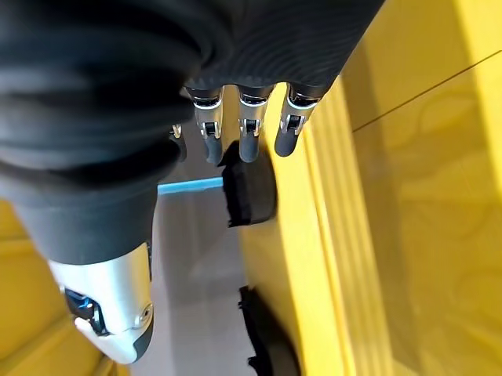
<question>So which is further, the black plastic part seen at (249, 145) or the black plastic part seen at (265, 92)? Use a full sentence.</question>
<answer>Of the two, the black plastic part seen at (249, 145) and the black plastic part seen at (265, 92), the farther is the black plastic part seen at (249, 145).</answer>
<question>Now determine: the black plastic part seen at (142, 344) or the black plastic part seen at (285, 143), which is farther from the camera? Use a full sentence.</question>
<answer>Ranking the black plastic part seen at (142, 344) and the black plastic part seen at (285, 143) by depth, the farther comes out as the black plastic part seen at (285, 143).</answer>
